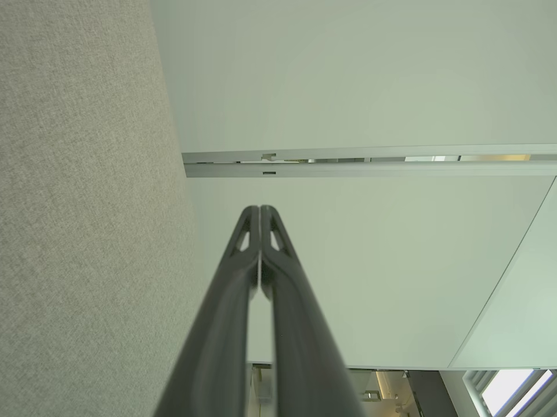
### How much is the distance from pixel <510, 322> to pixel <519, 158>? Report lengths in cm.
approx 72.7 cm

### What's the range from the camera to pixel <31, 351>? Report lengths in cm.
Maybe 15.6 cm.

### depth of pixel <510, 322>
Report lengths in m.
Close to 1.138 m.

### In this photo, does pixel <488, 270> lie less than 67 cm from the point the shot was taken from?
Nope.

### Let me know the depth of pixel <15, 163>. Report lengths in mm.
About 143 mm from the camera.

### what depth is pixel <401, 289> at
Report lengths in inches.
Somewhere near 39.5 in.

